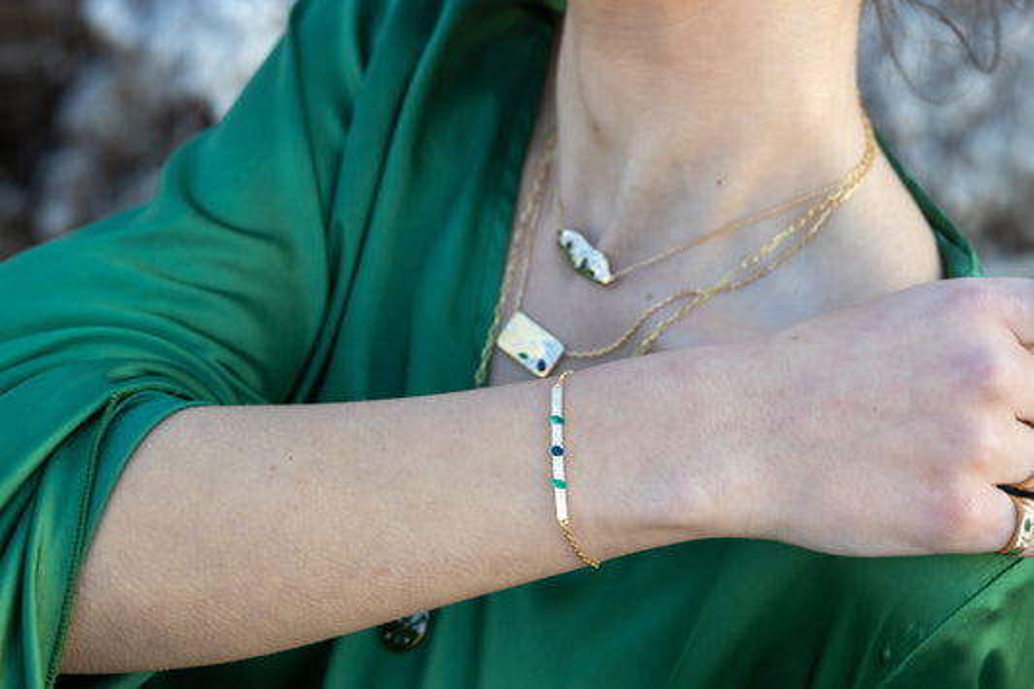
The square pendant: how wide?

15 mm

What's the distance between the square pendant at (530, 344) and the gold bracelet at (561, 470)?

115 mm

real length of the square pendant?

23 mm

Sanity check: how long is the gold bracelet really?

54 mm

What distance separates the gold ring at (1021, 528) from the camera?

423 mm

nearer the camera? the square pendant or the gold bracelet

The gold bracelet

